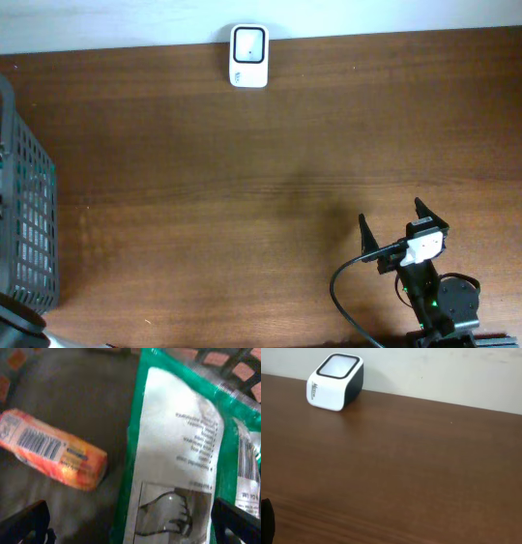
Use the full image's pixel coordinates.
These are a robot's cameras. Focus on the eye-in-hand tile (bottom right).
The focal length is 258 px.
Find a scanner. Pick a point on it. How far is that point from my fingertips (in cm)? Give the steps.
Where the fingertips would meet: at (394, 518), depth ≈ 9.5 cm
Scanner: at (335, 382), depth ≈ 52.0 cm
Ahead = object depth - fingertip depth = 52.0 - 9.5 = 42.5 cm
Right of the fingertips ≈ -11.9 cm
Down from the fingertips ≈ -11.9 cm
Straight-line distance = sqrt(ahead^2 + right^2 + down^2) = sqrt(42.5^2 + (-11.9)^2 + (-11.9)^2) = 45.7 cm
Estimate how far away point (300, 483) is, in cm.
34.7
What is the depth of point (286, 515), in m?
0.299
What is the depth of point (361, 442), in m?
0.445
